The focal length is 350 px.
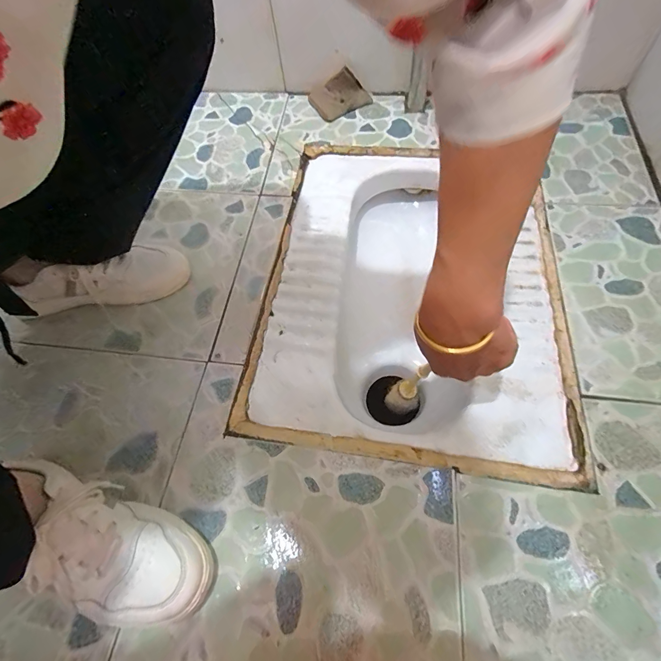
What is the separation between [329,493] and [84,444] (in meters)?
0.279

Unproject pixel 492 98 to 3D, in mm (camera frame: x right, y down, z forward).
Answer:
(84, -120, 181)

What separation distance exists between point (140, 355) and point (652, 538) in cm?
57.7

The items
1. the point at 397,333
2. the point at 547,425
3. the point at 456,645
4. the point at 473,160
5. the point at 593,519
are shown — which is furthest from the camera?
the point at 397,333

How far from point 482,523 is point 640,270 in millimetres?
395

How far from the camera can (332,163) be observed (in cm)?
62.7

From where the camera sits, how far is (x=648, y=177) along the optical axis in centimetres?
53.8

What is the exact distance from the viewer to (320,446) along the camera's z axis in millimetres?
386

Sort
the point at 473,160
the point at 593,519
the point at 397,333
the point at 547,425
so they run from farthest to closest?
1. the point at 397,333
2. the point at 547,425
3. the point at 593,519
4. the point at 473,160

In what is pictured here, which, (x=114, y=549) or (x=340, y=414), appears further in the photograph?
(x=340, y=414)

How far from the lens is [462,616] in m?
0.305

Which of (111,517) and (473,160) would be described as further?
(111,517)

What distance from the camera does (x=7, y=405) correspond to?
42.1 centimetres

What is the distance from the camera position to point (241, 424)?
0.404 meters

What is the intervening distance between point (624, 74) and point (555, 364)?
0.613 m

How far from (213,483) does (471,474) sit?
0.272m

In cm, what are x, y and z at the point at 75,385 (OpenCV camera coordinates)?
(-31.4, 6.8, 42.9)

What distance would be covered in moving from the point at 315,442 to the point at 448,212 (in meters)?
0.274

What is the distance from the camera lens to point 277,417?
417 millimetres

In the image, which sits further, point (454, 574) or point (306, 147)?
point (306, 147)

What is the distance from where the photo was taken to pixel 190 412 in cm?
41.2

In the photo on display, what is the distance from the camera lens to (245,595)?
1.064 feet

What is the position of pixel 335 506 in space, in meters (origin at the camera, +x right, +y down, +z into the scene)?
(0.005, 0.179, 0.356)
